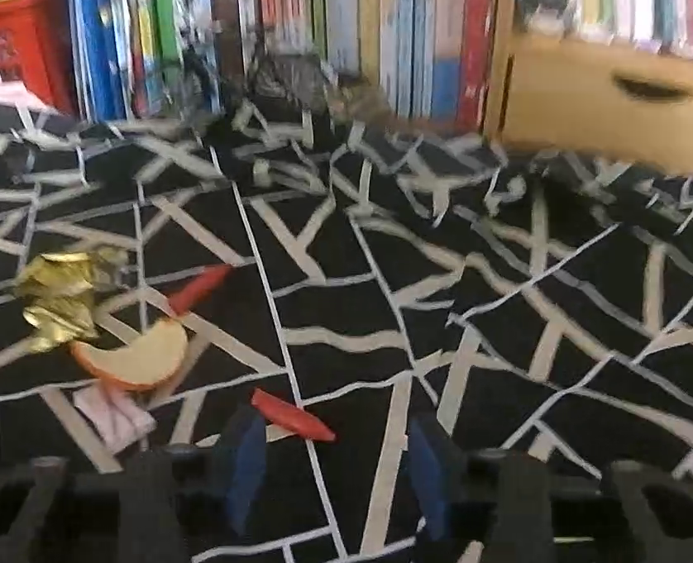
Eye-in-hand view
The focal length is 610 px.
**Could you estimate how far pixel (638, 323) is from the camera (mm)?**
It's 340 millimeters away.

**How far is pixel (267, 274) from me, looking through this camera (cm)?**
About 37.2 centimeters.

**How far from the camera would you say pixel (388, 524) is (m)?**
Roughly 0.252 meters.

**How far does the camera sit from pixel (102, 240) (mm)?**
Roughly 396 millimeters.

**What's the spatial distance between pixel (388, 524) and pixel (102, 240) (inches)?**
They're about 10.6 inches apart.

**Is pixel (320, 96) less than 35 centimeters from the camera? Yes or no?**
no

